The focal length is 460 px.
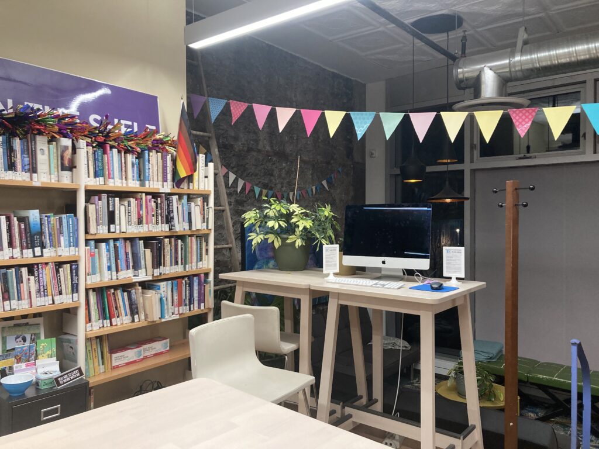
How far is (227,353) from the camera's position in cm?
227

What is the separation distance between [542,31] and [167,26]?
3.37 meters

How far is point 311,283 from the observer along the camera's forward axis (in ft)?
8.72

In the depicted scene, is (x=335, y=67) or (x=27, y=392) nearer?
(x=27, y=392)

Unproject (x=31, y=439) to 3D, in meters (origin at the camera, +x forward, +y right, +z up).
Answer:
(1.25, -0.72, -0.58)

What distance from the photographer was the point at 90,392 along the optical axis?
2.71 metres

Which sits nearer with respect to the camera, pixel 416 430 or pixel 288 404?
pixel 416 430

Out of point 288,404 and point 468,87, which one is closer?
point 288,404

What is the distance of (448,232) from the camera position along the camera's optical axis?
213 inches

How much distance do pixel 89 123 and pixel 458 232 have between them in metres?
4.05

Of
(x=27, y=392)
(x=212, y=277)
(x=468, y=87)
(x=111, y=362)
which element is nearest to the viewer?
(x=27, y=392)

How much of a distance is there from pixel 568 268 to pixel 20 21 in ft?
16.4

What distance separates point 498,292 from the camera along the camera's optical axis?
5.12 meters

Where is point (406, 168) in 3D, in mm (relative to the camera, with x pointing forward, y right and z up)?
(4652, 1071, 566)

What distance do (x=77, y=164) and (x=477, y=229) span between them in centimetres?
429

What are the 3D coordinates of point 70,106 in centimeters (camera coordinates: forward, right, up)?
(273, -135, 70)

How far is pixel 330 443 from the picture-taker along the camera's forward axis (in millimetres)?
1234

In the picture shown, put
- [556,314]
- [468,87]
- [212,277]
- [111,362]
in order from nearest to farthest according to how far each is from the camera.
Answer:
[111,362] → [212,277] → [468,87] → [556,314]

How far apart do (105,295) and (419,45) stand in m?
3.73

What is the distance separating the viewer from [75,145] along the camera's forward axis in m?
2.57

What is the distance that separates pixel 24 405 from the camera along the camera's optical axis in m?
2.18

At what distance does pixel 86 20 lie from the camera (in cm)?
289

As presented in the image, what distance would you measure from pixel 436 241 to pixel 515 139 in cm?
142
